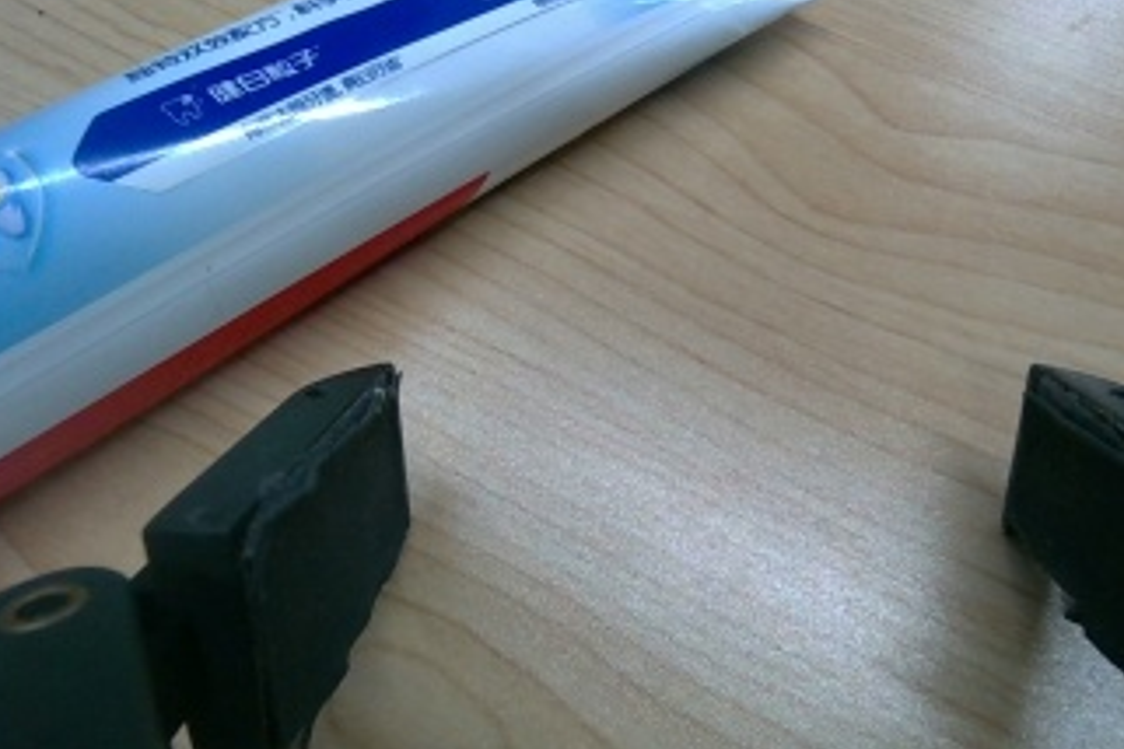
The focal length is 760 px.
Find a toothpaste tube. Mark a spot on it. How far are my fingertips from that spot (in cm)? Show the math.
Where the fingertips would meet: pixel (699, 407), depth ≈ 11.2 cm
Toothpaste tube: pixel (127, 232), depth ≈ 9.2 cm
Forward = object depth - fingertip depth = 9.2 - 11.2 = -2.0 cm
Right of the fingertips ≈ -7.1 cm
Down from the fingertips ≈ -2.3 cm
Total distance = sqrt(forward^2 + right^2 + down^2) = sqrt((-2.0)^2 + (-7.1)^2 + (-2.3)^2) = 7.7 cm
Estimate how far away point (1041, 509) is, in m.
0.08
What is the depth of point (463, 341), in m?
0.12
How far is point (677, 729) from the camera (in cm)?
9.2
